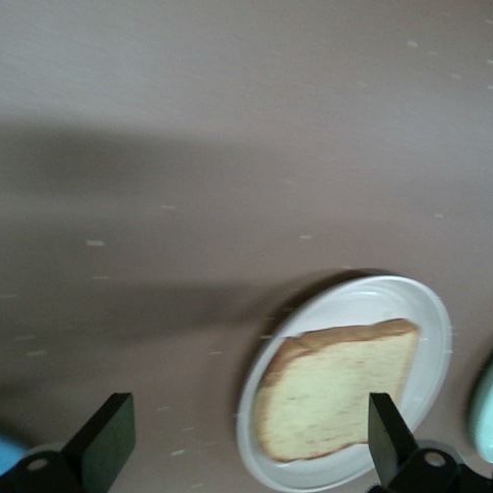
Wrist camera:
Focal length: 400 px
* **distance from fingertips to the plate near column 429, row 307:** 22.3 cm
